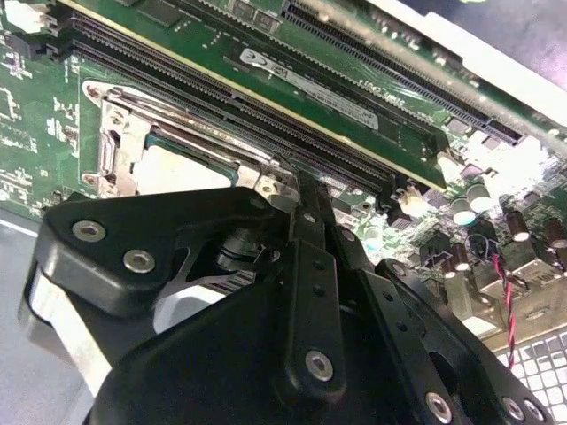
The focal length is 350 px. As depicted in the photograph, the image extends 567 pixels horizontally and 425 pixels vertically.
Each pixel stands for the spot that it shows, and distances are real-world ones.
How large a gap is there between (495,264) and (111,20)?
0.162 m

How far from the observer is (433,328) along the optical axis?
9.9 cm

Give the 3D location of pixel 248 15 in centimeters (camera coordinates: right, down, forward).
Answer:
(-1.1, -6.4, 11.3)

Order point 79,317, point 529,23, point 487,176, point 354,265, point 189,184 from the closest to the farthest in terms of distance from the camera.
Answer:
1. point 529,23
2. point 79,317
3. point 354,265
4. point 487,176
5. point 189,184

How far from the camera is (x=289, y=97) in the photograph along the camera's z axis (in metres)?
0.103

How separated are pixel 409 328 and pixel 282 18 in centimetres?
10.0

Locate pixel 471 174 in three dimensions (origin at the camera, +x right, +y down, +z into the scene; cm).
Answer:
(7.7, -1.5, 14.2)

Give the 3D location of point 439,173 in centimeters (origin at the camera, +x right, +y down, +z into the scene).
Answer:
(5.2, -1.2, 11.5)

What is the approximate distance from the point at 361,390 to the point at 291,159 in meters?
0.100

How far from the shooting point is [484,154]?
0.135m

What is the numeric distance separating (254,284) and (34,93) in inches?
5.49

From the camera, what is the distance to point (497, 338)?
168 mm

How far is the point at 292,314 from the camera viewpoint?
7.1 centimetres

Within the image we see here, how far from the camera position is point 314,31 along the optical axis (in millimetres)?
105

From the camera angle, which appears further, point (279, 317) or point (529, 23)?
point (279, 317)

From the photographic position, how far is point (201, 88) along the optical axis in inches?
5.31

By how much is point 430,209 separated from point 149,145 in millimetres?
128

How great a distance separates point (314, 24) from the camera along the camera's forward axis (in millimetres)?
104

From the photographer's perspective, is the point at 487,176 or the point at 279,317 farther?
the point at 487,176

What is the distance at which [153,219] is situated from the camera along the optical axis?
83mm

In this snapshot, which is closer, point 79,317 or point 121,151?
point 79,317

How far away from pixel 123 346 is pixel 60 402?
0.157 meters

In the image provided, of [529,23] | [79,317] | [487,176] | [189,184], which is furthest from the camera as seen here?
[189,184]
